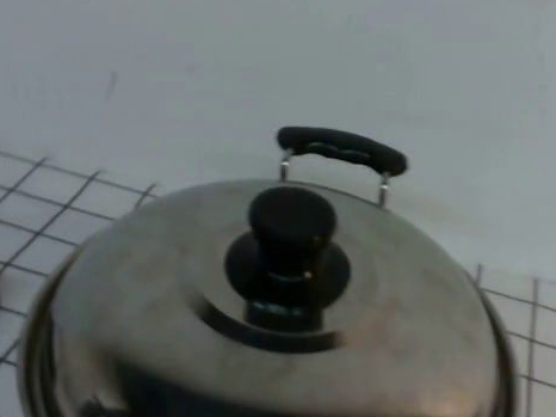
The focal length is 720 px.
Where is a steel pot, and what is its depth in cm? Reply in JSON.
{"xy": [300, 362], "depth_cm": 29.0}
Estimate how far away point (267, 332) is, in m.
0.296
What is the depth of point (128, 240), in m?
0.340
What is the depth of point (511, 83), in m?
0.493
